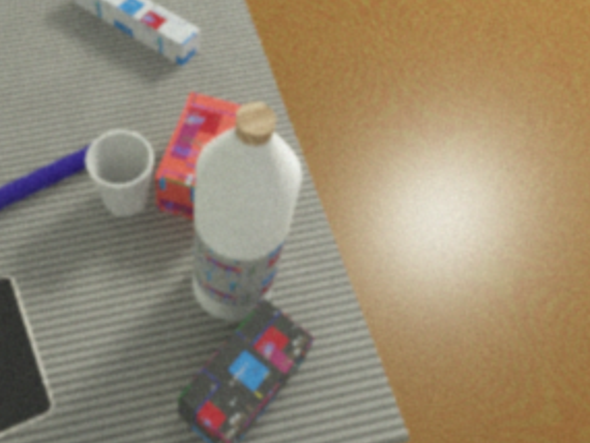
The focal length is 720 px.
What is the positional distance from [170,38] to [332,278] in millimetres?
367

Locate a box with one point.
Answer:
(243, 377)

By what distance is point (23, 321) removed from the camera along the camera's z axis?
742 mm

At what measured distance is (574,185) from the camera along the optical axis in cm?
167.8

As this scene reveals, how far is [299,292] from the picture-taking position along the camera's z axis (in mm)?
812

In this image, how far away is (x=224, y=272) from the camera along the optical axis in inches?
26.71

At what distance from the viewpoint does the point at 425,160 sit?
5.446ft

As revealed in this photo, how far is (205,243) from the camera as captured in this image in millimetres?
651

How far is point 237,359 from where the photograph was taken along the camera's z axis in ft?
2.274

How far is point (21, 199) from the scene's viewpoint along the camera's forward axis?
0.807 metres

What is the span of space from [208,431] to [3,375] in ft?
0.718

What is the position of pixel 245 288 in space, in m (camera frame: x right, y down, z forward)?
(-0.049, 0.065, 0.711)

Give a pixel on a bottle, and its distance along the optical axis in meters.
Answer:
(243, 214), 0.579 meters

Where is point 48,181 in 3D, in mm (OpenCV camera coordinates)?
(-288, -45, 811)
